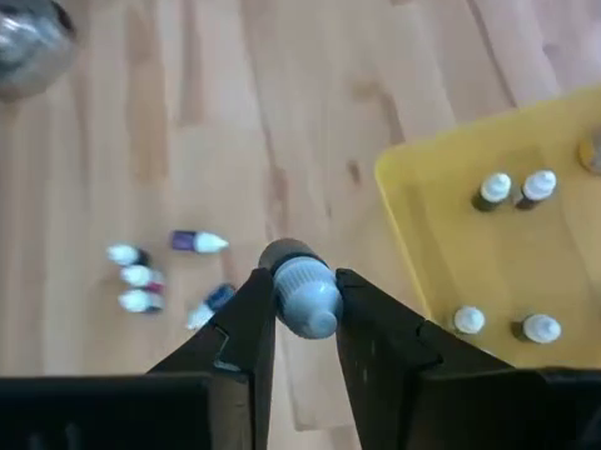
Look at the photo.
**Depth-wise, which is further back, the spot at pixel [30, 73] or the tray located at [576, 251]?**
The spot at pixel [30, 73] lies farther out.

**What is the depth value of the spot at pixel [34, 354]?**
Approximately 35 centimetres.

**Quick one: depth of the spot at pixel [261, 326]?**
The spot at pixel [261, 326] sits about 7 centimetres away.

